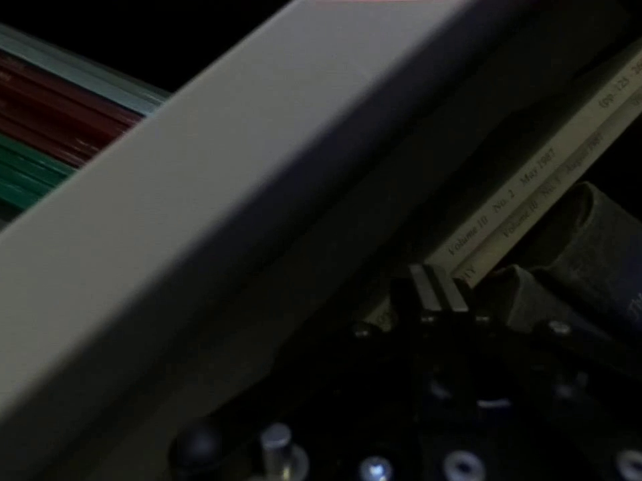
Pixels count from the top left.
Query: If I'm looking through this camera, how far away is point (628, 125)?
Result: 0.194 m
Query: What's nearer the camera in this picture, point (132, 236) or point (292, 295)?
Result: point (132, 236)
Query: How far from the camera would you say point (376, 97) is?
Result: 0.095 m
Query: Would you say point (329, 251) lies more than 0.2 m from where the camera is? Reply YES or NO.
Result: YES
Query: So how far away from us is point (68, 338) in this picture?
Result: 0.079 m
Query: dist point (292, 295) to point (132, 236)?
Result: 0.309 m
